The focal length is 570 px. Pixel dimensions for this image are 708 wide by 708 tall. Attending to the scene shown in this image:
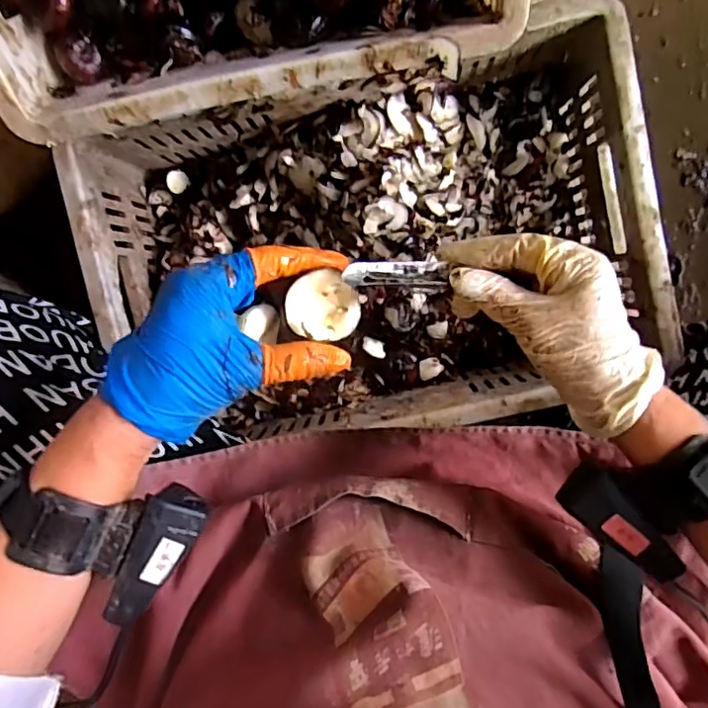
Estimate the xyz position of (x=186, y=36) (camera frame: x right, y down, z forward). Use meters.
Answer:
(-0.113, -0.215, 0.387)

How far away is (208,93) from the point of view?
14.62 inches

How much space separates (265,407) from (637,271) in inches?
14.49

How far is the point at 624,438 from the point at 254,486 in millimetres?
244

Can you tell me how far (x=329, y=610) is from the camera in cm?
33.3

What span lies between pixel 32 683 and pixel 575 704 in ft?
0.907

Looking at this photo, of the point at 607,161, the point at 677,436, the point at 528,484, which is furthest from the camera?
the point at 607,161

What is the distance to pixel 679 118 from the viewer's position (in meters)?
0.697

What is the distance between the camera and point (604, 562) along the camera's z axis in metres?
0.374

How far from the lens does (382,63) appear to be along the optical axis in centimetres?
36.3

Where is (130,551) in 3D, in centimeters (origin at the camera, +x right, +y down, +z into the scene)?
(-11.4, 10.1, 30.0)

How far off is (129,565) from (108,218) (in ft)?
1.074

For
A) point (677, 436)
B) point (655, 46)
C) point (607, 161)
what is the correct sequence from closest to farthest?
point (677, 436)
point (607, 161)
point (655, 46)

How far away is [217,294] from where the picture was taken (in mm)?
291

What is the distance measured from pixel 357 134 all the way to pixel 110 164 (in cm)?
23.2

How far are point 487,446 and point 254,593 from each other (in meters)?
0.195

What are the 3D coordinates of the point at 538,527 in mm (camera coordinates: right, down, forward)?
(122, 114, 378)

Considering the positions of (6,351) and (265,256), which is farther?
(6,351)

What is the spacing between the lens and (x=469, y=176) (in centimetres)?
53.5

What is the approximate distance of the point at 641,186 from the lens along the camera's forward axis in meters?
0.453

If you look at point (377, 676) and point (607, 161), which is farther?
point (607, 161)

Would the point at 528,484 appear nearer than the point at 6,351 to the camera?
No

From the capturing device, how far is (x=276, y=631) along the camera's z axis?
13.74 inches
